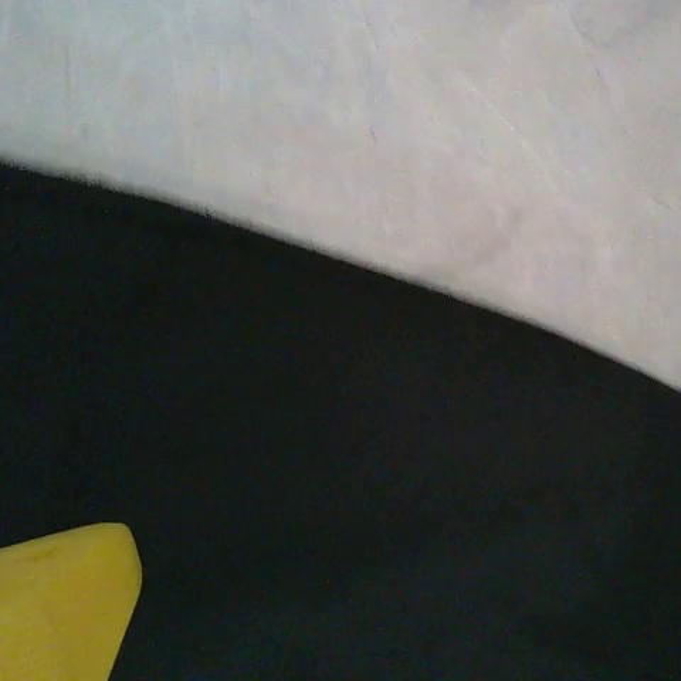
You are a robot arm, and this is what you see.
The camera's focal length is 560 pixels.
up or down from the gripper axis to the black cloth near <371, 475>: Down.
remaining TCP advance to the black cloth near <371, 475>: 74 mm.
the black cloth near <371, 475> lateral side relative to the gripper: Left.
